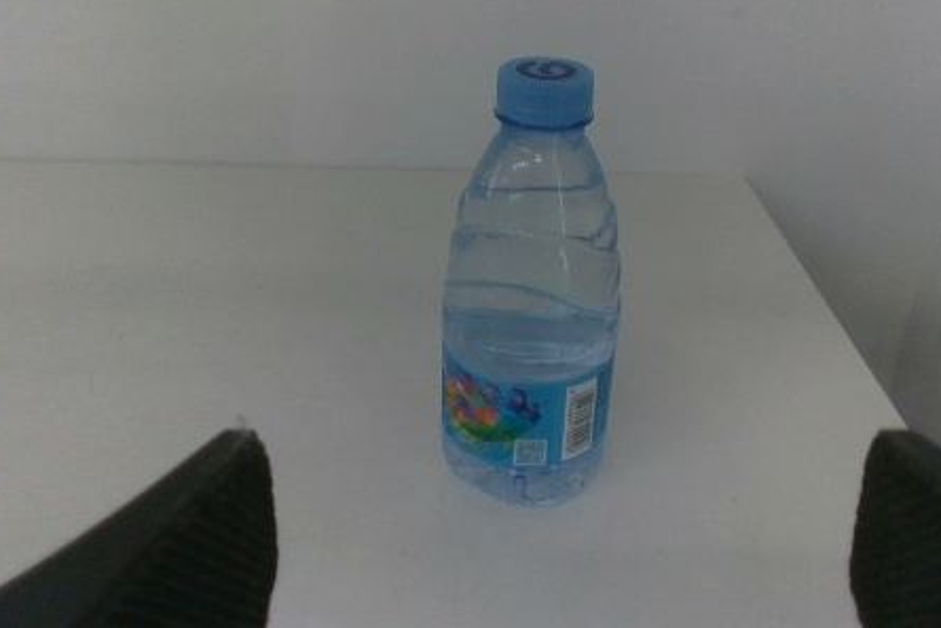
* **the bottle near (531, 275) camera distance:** 32.5 centimetres
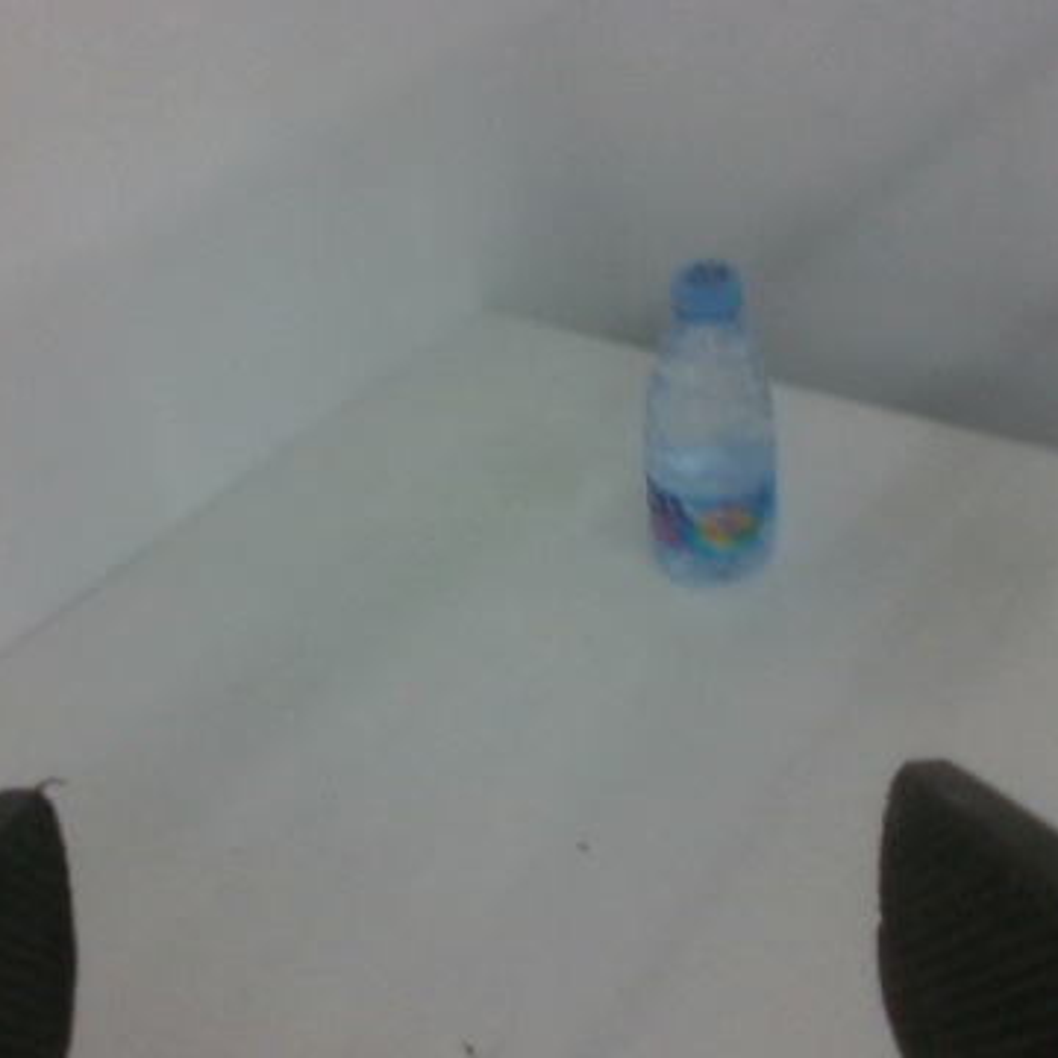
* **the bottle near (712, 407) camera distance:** 61.5 centimetres
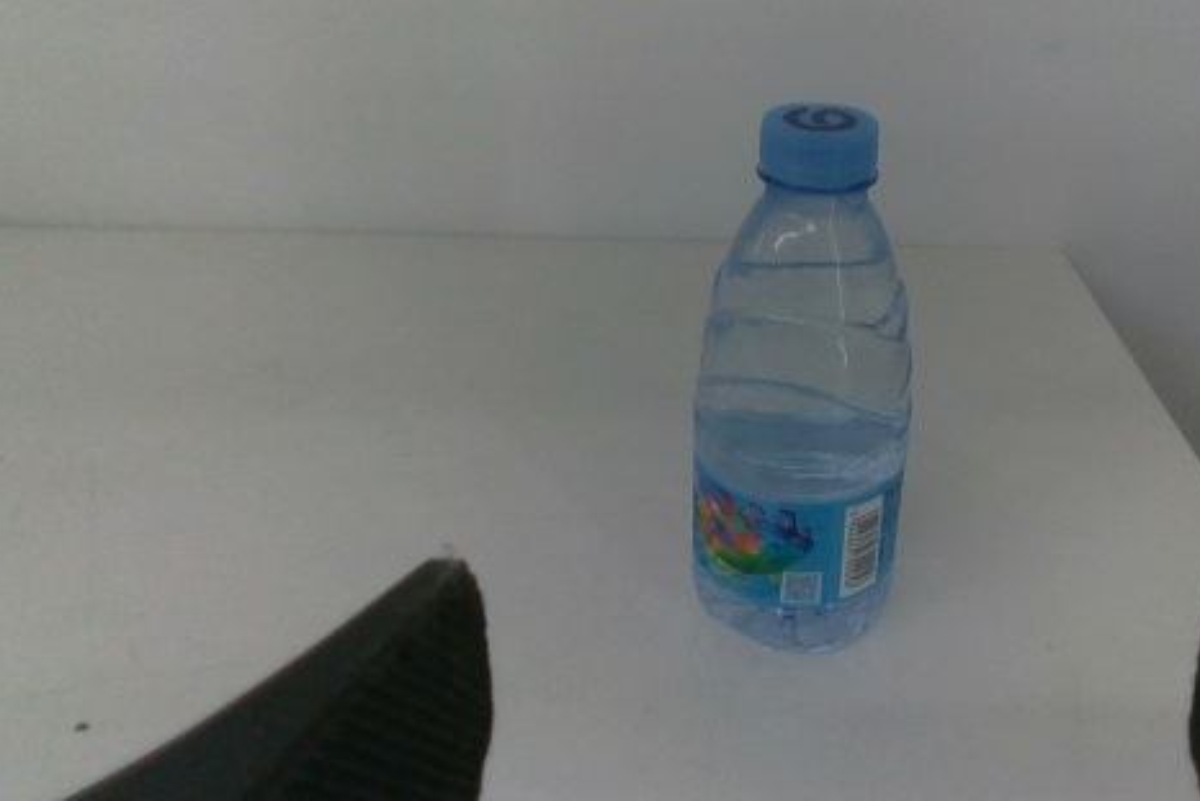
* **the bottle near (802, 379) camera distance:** 32.5 centimetres
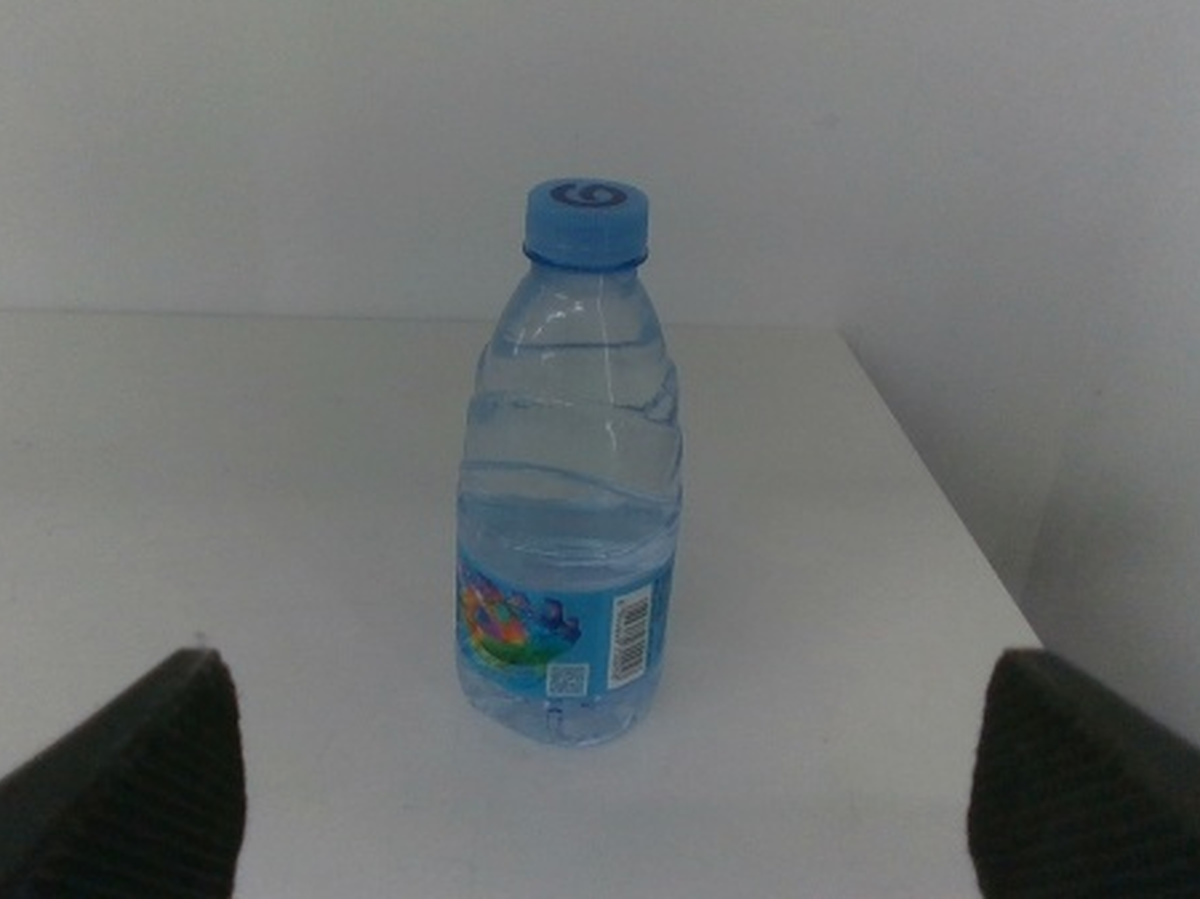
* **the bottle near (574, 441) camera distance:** 32.3 centimetres
